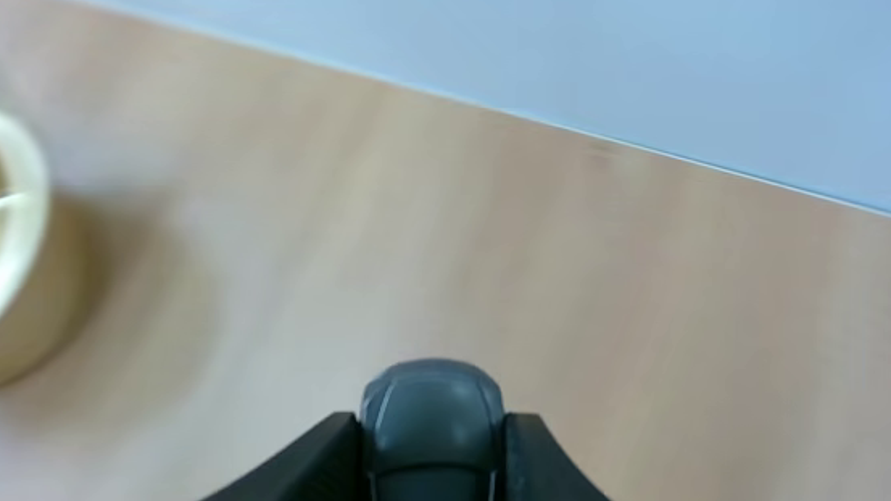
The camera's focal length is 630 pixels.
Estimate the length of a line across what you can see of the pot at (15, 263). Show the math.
True size ≈ 12.8 cm
Opposite edges: (36, 140), (36, 366)
Apparent size = 366 - 140 = 226 px
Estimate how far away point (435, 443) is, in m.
0.109
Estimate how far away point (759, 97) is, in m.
0.284
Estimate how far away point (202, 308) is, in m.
0.353
